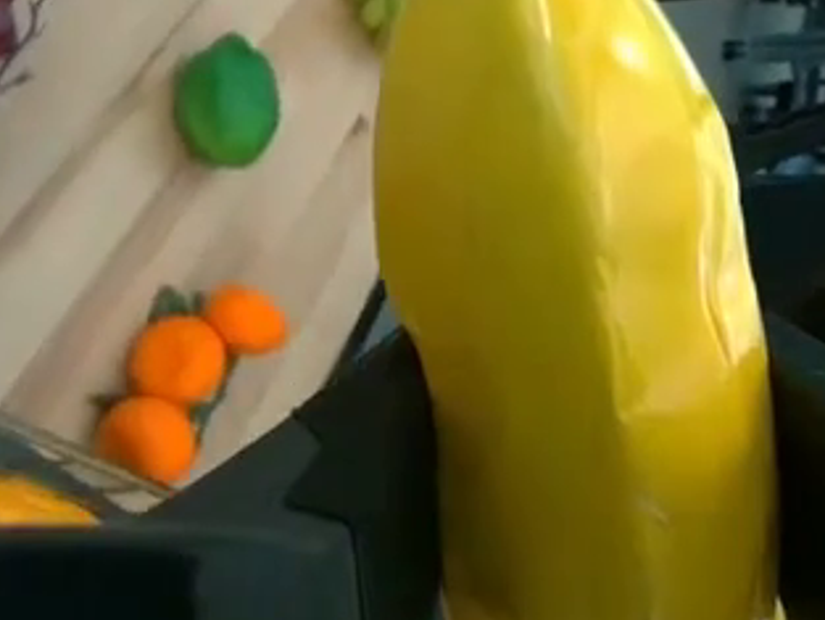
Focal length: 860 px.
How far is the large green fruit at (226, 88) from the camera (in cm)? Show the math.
Physical size ≈ 6.7 cm
Endpoints: (226, 35), (226, 164)
Size in pixels = 164 − 35 = 129 px
Distance from the camera = focal length × physical size / size in pixels = 860 × 6.7 / 129 = 44.7 cm
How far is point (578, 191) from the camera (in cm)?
7.4
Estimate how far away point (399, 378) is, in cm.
8.0
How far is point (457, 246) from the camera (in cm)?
7.9
